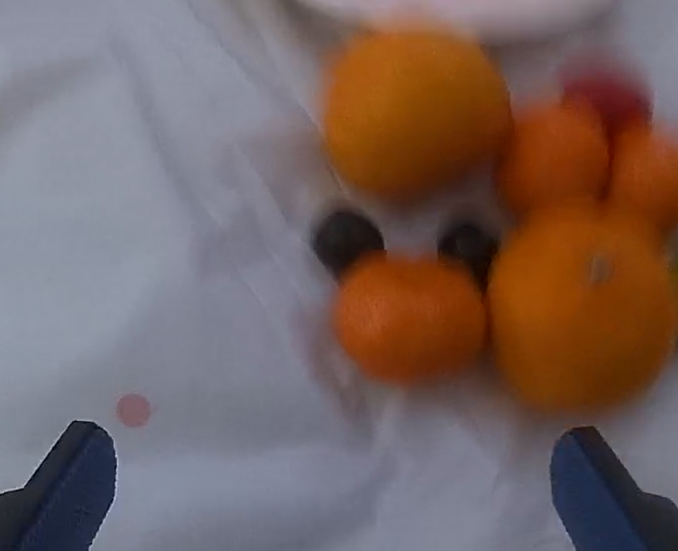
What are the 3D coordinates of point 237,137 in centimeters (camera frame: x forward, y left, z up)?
(20.5, 3.5, 4.8)

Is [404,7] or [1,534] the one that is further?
[404,7]

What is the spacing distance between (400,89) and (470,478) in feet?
0.395

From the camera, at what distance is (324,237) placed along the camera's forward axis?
0.196 m

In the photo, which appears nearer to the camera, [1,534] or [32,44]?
[1,534]

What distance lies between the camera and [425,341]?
0.549 feet

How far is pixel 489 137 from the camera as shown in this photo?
0.608 feet

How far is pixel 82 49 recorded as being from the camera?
0.691ft

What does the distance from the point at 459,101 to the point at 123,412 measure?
13.8cm

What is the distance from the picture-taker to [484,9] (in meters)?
0.224

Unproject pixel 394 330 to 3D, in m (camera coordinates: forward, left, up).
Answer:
(0.167, -0.015, -0.015)

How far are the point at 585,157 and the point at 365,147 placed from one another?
7.5 cm

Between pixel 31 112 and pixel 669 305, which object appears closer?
pixel 669 305

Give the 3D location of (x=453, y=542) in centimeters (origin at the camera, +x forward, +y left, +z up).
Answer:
(16.9, -3.5, -8.1)

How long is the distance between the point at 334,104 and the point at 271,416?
97 millimetres

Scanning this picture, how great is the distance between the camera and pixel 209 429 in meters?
0.172

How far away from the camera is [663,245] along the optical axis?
0.185 meters

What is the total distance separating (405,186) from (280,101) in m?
0.062

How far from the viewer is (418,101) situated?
0.175 metres

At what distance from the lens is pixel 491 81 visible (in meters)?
0.188

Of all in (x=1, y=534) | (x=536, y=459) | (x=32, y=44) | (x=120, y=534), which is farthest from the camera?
(x=32, y=44)

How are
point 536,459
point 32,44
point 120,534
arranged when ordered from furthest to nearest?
point 32,44 > point 536,459 > point 120,534

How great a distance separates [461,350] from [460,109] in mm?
72
